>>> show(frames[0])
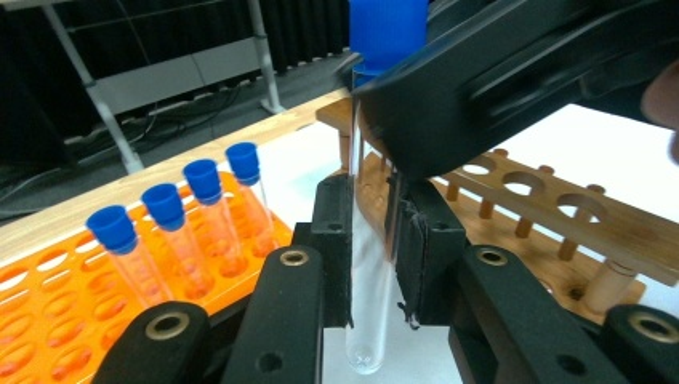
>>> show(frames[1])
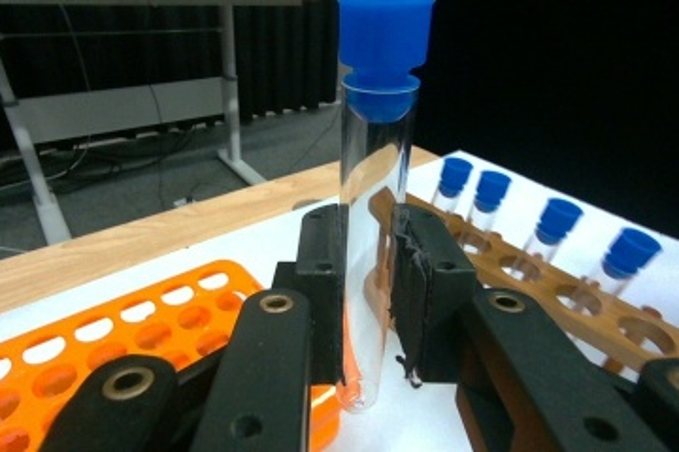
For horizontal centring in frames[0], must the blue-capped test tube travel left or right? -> Right
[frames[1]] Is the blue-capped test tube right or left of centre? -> Right
